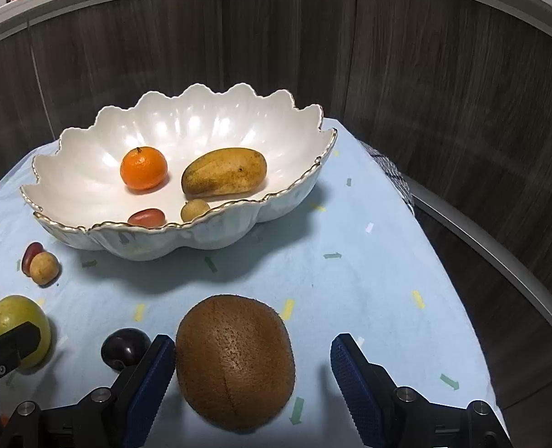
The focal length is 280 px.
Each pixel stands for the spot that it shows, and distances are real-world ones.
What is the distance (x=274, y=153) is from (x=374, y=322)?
0.195 m

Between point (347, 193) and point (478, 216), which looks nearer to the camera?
point (347, 193)

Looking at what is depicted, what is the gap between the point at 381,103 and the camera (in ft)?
1.278

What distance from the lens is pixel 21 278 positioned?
0.545 ft

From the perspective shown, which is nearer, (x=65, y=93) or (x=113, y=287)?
(x=113, y=287)

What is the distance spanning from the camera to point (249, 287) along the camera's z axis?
0.590 feet

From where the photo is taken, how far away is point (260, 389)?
3.76 inches

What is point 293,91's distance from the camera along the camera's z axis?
0.515 meters

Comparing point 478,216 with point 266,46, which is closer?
point 478,216

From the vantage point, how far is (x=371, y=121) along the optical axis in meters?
0.419

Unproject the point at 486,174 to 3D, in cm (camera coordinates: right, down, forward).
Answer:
(28.7, -7.9, 30.0)

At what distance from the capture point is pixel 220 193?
0.766 ft

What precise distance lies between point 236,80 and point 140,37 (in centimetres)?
25.9

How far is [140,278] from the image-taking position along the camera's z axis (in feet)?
0.592

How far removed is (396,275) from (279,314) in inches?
3.64

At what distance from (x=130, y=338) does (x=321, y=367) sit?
0.348 feet

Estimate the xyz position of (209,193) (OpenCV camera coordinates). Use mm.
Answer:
(-55, -27, 231)

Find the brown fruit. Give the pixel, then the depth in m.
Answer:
(235,367), 0.097 m
